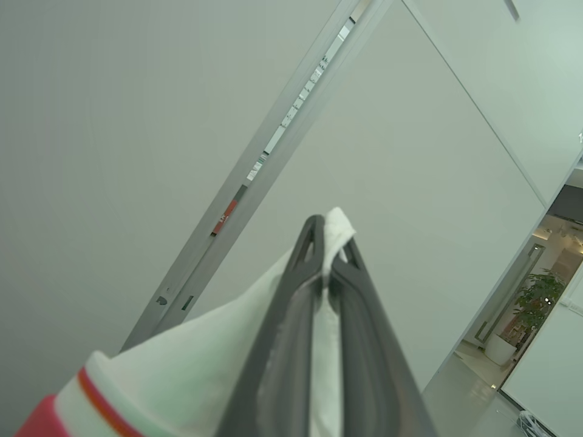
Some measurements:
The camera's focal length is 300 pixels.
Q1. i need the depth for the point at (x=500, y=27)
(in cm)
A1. Along the camera's viewing axis, the point at (x=500, y=27) is 66.3 cm out.

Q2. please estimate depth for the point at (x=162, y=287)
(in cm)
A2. The point at (x=162, y=287) sits 59.5 cm from the camera.

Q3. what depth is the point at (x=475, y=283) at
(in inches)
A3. The estimated depth of the point at (x=475, y=283) from the camera is 39.2 in.

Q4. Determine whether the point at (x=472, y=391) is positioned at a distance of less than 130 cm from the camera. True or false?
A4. False.

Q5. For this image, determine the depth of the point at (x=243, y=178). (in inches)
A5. The distance from the camera to the point at (x=243, y=178) is 22.8 in.

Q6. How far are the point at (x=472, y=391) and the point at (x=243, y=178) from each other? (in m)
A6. In the real scene, the point at (x=472, y=391) and the point at (x=243, y=178) are separated by 3.356 m, point to point.

